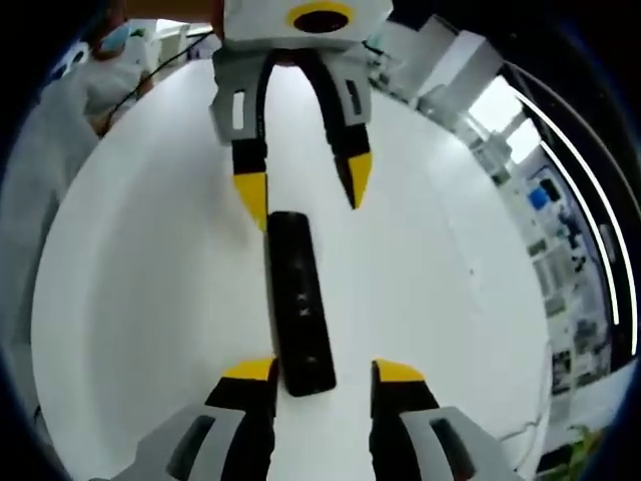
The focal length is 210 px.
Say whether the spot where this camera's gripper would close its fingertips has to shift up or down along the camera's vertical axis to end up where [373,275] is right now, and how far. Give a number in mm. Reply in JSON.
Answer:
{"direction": "up", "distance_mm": 38}

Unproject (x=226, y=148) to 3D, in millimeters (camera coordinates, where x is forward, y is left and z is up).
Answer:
(211, 114, 129)

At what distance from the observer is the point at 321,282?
7.05 inches

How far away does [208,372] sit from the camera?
117mm

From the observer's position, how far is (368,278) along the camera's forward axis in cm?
19.8

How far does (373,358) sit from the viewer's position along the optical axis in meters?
0.16

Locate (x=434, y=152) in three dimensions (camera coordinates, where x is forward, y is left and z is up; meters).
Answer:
(0.451, -0.293, 0.274)

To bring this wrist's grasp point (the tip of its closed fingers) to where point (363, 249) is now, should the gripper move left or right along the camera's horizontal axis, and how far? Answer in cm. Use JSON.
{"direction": "right", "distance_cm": 3.0}

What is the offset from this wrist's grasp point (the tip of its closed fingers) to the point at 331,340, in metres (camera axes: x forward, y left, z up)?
(0.031, 0.005, -0.011)

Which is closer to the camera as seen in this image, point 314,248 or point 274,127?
point 314,248

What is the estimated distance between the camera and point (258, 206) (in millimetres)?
134

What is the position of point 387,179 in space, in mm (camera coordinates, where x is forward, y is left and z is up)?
(287, -95, 114)

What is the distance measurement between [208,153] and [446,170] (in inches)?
19.42

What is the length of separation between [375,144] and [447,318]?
30.2cm

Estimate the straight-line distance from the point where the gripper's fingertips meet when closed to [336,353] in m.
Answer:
0.04

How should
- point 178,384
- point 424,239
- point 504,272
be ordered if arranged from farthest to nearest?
point 504,272
point 424,239
point 178,384

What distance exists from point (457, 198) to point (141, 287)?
20.21 inches

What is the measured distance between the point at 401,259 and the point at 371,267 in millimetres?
45

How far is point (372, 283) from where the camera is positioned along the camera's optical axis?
0.20 m

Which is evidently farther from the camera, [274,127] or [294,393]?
[274,127]

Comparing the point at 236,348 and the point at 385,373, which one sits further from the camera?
the point at 236,348

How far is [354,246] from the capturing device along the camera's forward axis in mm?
209

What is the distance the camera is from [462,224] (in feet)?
1.07

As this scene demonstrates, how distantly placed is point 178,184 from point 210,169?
0.128 ft

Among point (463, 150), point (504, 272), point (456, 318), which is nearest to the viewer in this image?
point (456, 318)

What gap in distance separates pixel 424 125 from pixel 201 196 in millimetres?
729

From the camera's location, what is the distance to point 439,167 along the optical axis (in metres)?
0.41
